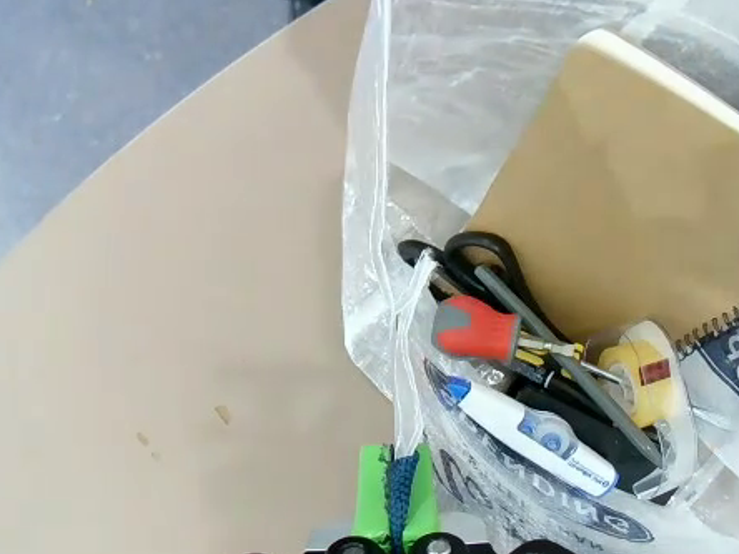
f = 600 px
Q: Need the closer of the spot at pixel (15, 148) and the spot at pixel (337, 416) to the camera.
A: The spot at pixel (337, 416)
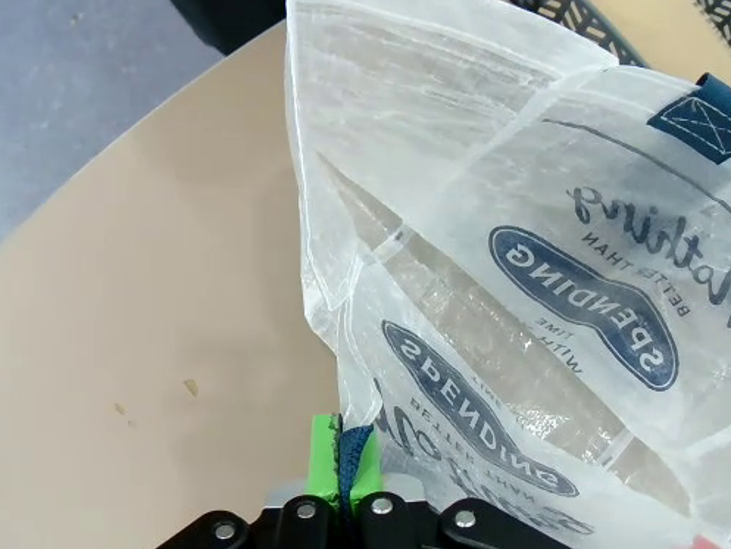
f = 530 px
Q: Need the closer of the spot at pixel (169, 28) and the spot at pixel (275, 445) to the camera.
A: The spot at pixel (275, 445)
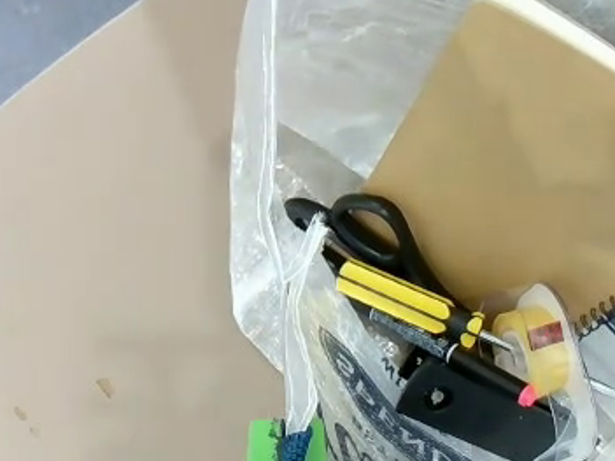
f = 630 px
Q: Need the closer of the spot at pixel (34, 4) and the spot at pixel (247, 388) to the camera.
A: The spot at pixel (247, 388)
